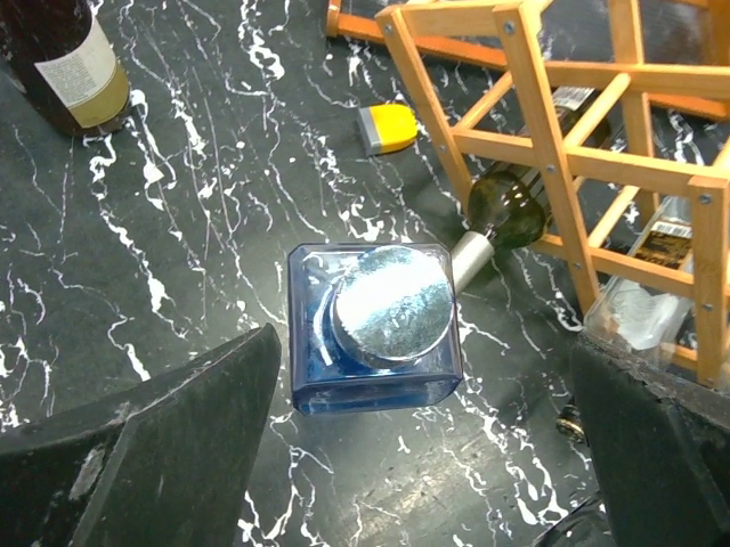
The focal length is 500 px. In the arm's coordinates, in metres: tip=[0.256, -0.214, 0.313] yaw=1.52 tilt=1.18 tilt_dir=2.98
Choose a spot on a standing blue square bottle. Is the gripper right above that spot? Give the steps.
Standing blue square bottle: pixel (374, 342)
Going straight down, the gripper lands at: (421, 336)
Offset right in the image: about -0.016 m
Offset up in the image: about -0.005 m
Image right, in the arm's axes = (cos(yaw), sin(yaw)) = (cos(1.52), sin(1.52)) = (0.051, 0.999)
Image up, in the arm's axes = (-sin(yaw), cos(yaw)) = (-0.999, 0.051)
Move = offset right * image right + offset up * image up = -0.016 * (0.051, 0.999) + (-0.005) * (-0.999, 0.051) = (0.004, -0.016) m
Goal = tip + move = (0.256, -0.214) + (0.004, -0.016) = (0.260, -0.230) m
Distance to move = sqrt(0.004^2 + (-0.016)^2) = 0.016 m
Lined up (within 0.02 m)? 0.016 < 0.02, so yes
